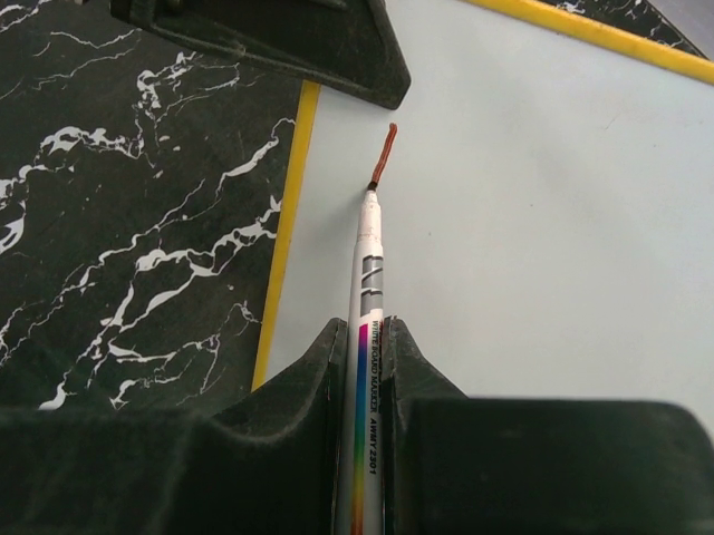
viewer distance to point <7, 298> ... 328 millimeters.
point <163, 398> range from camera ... 330 millimeters.
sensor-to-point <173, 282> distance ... 347 millimeters.
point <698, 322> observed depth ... 226 millimeters.
